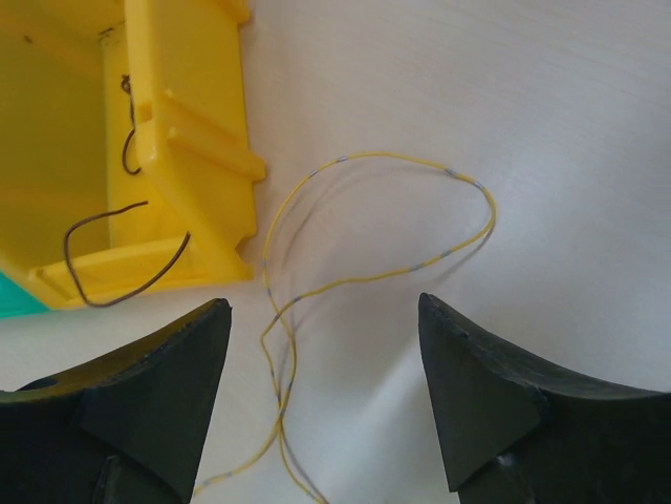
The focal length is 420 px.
Prompt: Is the yellow bin located at (68, 51) less than 97 mm from the gripper's fingertips? Reply YES or NO.
Response: NO

